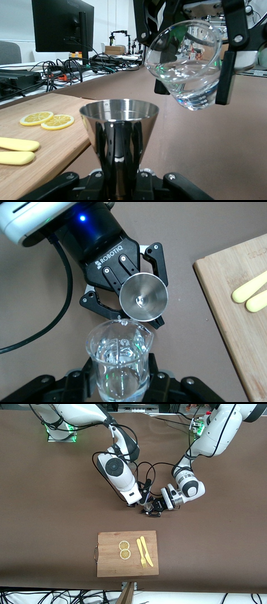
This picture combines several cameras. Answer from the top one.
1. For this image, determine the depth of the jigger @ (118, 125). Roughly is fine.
8cm.
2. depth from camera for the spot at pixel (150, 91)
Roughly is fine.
62cm.
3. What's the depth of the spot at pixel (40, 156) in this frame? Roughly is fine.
22cm.
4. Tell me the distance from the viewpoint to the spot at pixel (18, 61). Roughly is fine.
158cm.
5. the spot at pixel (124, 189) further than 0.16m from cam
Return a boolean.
False
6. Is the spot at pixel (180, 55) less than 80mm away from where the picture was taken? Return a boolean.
False
